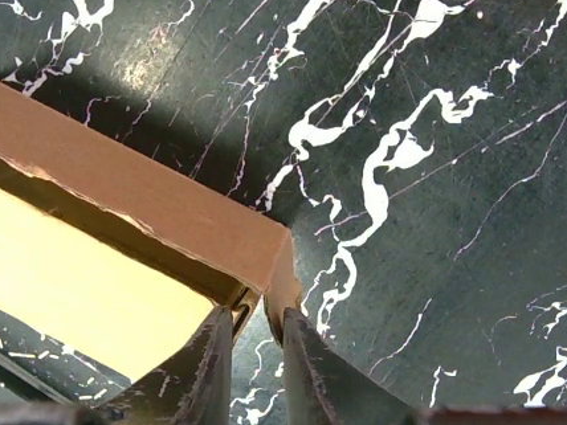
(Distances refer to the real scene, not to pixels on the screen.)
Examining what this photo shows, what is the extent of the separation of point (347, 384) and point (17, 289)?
144mm

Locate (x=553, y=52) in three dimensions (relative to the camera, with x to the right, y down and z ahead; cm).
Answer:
(12.3, -7.2, 24.5)

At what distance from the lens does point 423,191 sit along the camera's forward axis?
26.0 cm

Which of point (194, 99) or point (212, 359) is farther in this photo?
point (194, 99)

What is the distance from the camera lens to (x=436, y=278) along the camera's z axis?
0.267m

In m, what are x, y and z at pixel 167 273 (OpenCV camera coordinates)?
(-0.040, 0.021, 0.175)

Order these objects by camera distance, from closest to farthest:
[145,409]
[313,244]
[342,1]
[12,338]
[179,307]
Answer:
[145,409]
[179,307]
[342,1]
[313,244]
[12,338]

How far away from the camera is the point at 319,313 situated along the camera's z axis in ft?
0.901

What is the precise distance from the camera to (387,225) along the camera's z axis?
0.264 metres

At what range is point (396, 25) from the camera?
249mm

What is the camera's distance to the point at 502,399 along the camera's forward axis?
27.5 centimetres

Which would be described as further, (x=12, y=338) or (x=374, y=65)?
(x=12, y=338)

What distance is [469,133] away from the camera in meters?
0.254

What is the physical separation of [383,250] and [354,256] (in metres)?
0.015

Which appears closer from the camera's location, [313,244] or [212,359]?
[212,359]

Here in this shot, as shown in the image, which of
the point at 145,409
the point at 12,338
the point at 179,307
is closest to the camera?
the point at 145,409

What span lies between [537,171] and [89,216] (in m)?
0.205

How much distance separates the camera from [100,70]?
263 mm

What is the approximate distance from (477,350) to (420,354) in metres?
0.029

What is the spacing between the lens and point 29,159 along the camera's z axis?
0.561 feet

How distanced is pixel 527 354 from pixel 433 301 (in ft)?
0.188

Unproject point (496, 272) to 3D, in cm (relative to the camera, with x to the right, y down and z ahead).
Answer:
(10.7, 3.0, 26.4)

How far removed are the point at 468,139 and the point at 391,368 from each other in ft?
0.410
